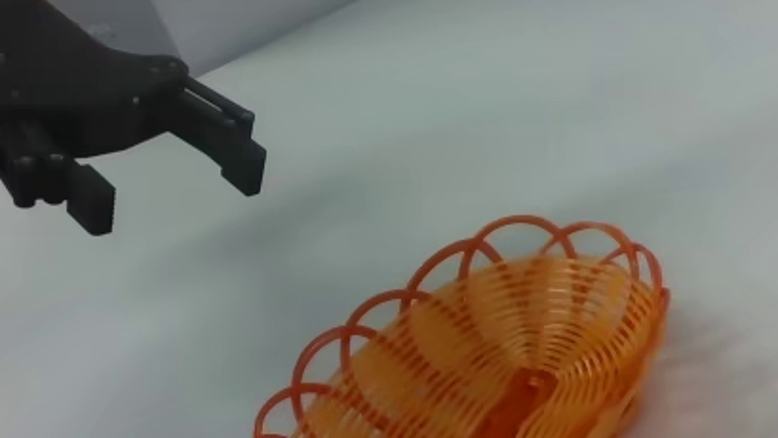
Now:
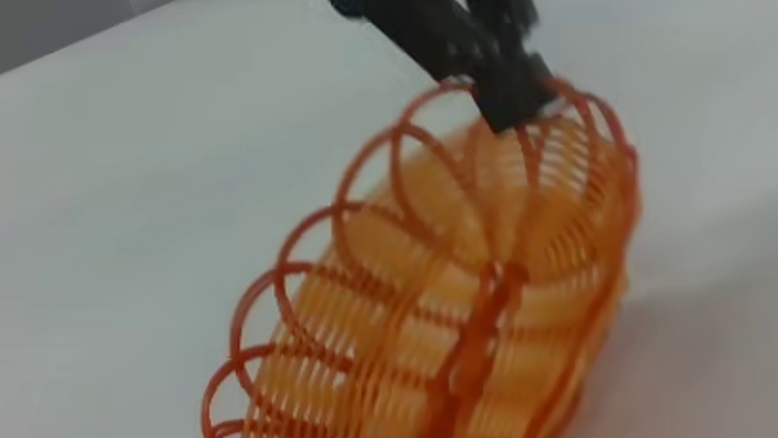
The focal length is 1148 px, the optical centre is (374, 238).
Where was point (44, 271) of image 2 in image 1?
[117, 329]
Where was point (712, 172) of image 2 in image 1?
[731, 222]
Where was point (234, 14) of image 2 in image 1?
[283, 76]
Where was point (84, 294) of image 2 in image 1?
[154, 350]
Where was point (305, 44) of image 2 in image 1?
[350, 105]
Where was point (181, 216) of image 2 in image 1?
[240, 274]
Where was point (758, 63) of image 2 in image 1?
[773, 116]
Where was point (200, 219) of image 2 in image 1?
[258, 277]
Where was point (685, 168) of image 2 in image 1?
[706, 219]
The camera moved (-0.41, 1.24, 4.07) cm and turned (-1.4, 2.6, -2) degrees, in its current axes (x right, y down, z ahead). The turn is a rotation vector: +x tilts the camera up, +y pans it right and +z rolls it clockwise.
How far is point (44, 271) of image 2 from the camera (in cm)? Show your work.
In image 1: (117, 329)
Lens distortion: small
Corrected for the turn = (117, 329) rotated by (1.4, -2.6, 2) degrees = (60, 292)
Parallax in y = 292 − 271 = 21 px
Pixels from centre = 292 − 238 = 54 px
Depth = (focal length × move down − pixels from centre × move ahead) ÷ parallax = (1148 × 1.24 − 54 × 4.07) ÷ 21 = (1423.52 − 219.78) ÷ 21 = 1203.74 ÷ 21 = 57.3 cm
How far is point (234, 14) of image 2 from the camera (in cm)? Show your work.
In image 1: (283, 76)
Lens distortion: small
Corrected for the turn = (283, 76) rotated by (1.4, -2.6, 2) degrees = (236, 42)
Parallax in y = 42 − 14 = 28 px
Pixels from centre = 42 − 238 = -196 px
Depth = (focal length × move down − pixels from centre × move ahead) ÷ parallax = (1148 × 1.24 − (-196) × 4.07) ÷ 28 = (1423.52 − (-797.72)) ÷ 28 = 2221.24 ÷ 28 = 79.3 cm
